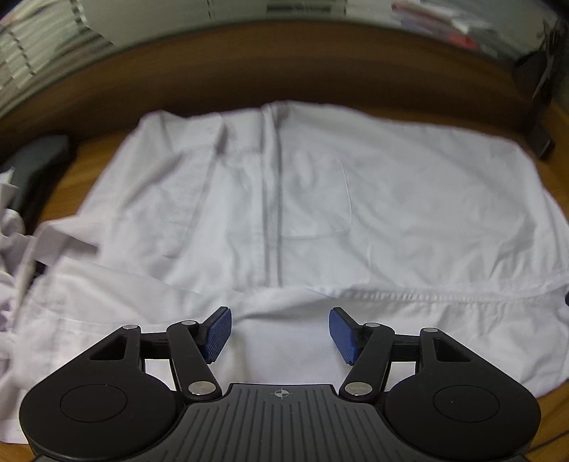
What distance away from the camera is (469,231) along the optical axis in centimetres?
20.9

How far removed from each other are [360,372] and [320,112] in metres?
0.287

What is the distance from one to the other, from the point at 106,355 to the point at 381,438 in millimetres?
82

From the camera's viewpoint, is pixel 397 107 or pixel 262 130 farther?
pixel 397 107

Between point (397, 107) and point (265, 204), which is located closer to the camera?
point (265, 204)

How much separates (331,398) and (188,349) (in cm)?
4.5

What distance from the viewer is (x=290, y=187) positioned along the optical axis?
0.733ft

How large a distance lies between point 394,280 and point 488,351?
0.342 feet

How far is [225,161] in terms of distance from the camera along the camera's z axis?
243 mm

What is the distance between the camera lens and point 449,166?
0.243m

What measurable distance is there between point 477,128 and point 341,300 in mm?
448

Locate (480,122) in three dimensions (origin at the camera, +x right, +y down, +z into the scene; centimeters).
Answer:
(37.4, -22.3, 36.5)

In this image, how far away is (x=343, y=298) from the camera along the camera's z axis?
15.0 centimetres

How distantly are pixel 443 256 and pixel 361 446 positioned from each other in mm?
205

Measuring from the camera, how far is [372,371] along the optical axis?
0.207ft

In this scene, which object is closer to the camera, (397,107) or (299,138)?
(299,138)

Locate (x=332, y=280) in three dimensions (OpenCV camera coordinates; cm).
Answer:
(3.4, 3.0, 18.8)

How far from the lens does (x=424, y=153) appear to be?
25.2 cm

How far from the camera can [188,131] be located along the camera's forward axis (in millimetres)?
270

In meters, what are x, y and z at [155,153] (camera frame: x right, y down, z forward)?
(-0.139, -0.093, 0.252)

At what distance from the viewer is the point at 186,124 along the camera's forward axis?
0.276m
